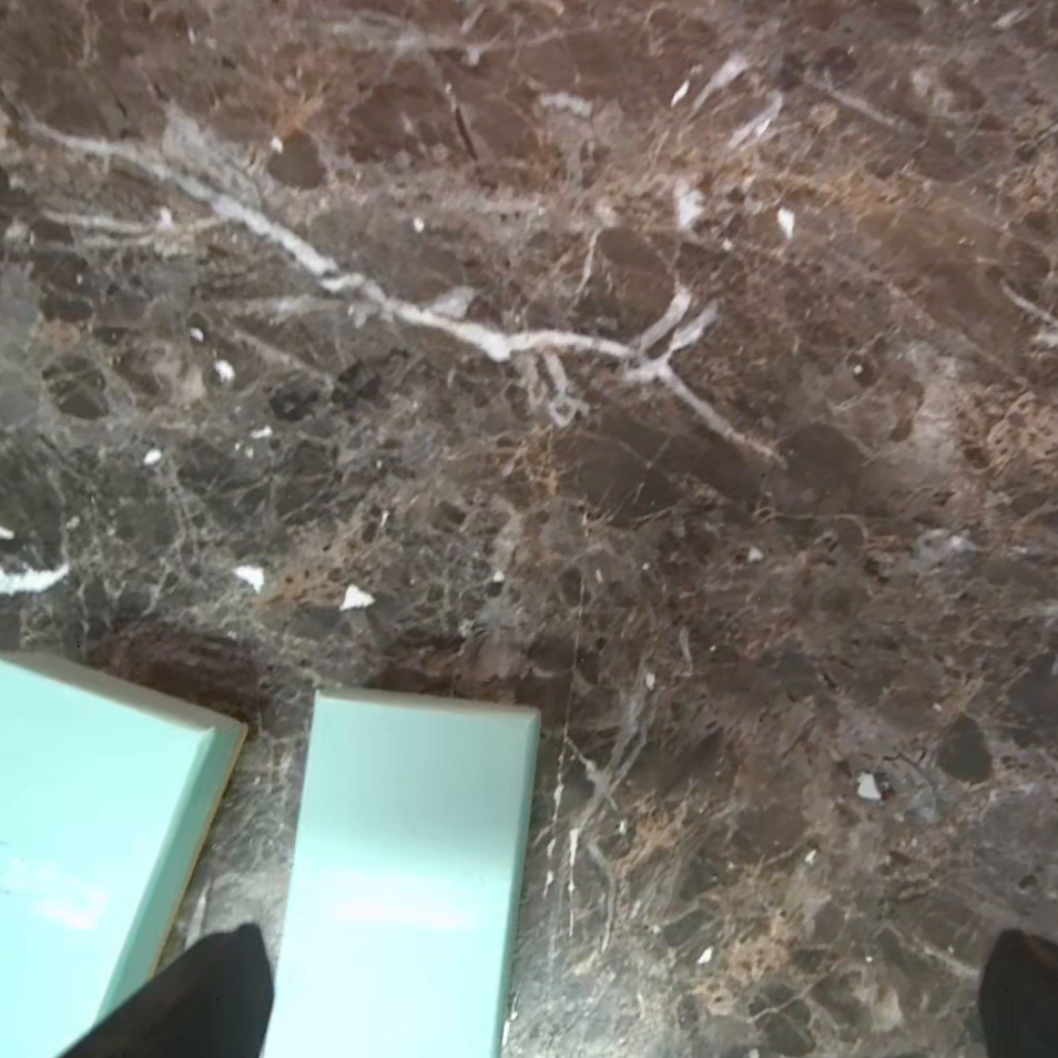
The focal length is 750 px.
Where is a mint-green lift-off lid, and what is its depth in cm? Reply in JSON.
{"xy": [420, 772], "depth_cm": 17.3}
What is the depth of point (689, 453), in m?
0.217
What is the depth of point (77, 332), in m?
0.207
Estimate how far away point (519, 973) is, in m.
0.196
